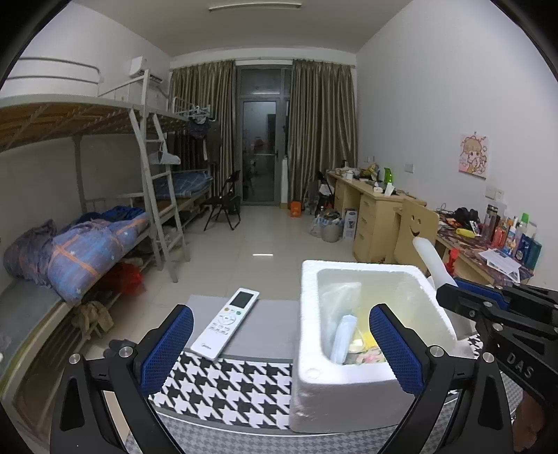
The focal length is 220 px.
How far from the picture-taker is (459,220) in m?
1.014

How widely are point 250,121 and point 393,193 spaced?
277.8cm

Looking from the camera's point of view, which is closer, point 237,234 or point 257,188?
point 237,234

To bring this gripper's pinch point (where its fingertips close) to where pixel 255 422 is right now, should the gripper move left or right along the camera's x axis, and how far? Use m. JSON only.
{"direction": "left", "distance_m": 0.032}

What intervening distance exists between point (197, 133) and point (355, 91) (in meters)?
2.788

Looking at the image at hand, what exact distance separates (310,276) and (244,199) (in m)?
3.792

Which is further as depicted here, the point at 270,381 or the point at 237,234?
the point at 237,234

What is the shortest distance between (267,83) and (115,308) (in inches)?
153.38

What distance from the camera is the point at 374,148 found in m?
2.649

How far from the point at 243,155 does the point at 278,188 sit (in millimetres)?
867

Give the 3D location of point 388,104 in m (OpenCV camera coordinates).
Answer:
(1.370, -1.748, 2.046)

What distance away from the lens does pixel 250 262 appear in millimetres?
2075

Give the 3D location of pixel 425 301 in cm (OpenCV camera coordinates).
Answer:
(17.8, 7.1, 21.3)

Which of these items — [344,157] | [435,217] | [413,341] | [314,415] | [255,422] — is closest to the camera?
[413,341]

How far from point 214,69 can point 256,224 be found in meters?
2.876

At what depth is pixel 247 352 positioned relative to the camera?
0.321 m

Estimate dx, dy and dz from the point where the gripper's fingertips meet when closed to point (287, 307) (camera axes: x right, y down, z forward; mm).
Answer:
(16, 97, 297)

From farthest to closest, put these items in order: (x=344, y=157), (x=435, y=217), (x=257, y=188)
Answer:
(x=257, y=188) → (x=344, y=157) → (x=435, y=217)

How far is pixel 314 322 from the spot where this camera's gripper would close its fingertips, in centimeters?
7.0

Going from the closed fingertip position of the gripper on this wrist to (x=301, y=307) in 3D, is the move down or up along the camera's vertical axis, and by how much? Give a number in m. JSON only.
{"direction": "down", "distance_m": 0.027}

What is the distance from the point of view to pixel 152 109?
134.2cm

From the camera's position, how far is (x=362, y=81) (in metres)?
2.637

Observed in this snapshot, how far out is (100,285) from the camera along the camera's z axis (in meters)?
1.245

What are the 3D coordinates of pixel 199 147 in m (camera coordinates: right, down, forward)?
(-1.375, -1.636, 3.218)

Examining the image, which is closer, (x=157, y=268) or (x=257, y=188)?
(x=157, y=268)

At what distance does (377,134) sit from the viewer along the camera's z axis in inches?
98.27

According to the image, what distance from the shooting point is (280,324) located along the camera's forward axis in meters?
0.383
